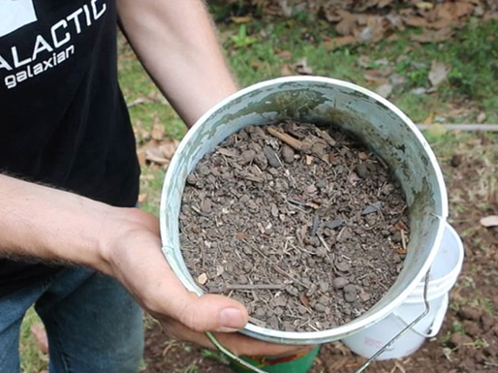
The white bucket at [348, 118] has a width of 0.3 m.
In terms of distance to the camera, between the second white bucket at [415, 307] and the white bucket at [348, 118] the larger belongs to the second white bucket.
